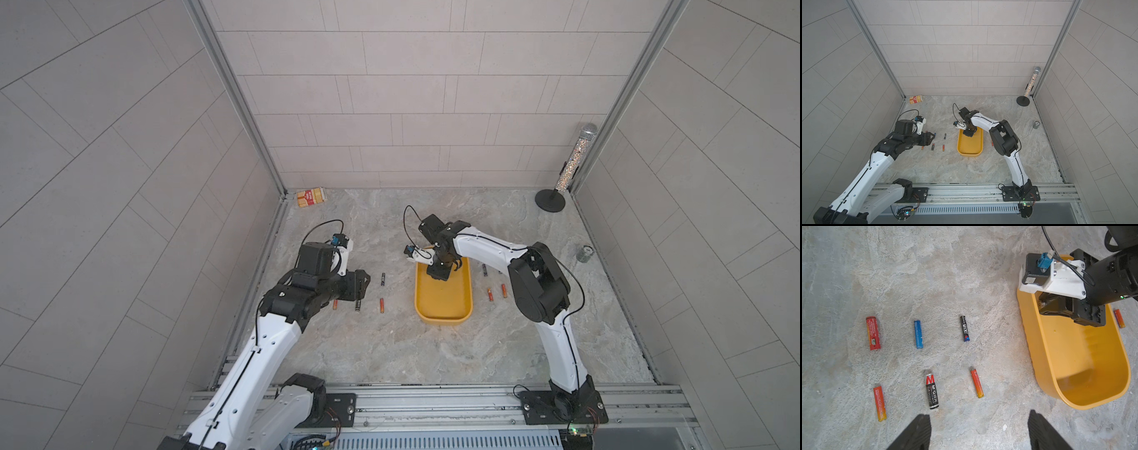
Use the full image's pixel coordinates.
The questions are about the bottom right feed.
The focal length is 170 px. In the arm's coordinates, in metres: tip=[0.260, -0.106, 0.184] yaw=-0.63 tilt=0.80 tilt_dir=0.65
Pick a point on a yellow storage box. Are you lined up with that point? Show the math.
Yellow storage box: pixel (1083, 360)
Where the gripper would land if it went straight down: (950, 392)
Offset right in the picture: about 0.267 m
Offset up in the picture: about 0.051 m
Picture right, in the arm's axes = (cos(yaw), sin(yaw)) = (cos(-0.63), sin(-0.63)) = (0.808, -0.589)
Picture up, in the arm's axes = (-sin(yaw), cos(yaw)) = (0.589, 0.808)
Move = offset right * picture right + offset up * picture up = 0.267 * (0.808, -0.589) + 0.051 * (0.589, 0.808) = (0.246, -0.116) m
Target = tip + move = (0.260, -0.106) + (0.246, -0.116) = (0.506, -0.222) m
Length of the move = sqrt(0.246^2 + (-0.116)^2) = 0.272 m
Lined up (within 0.02 m)? 0.272 >= 0.02, so no
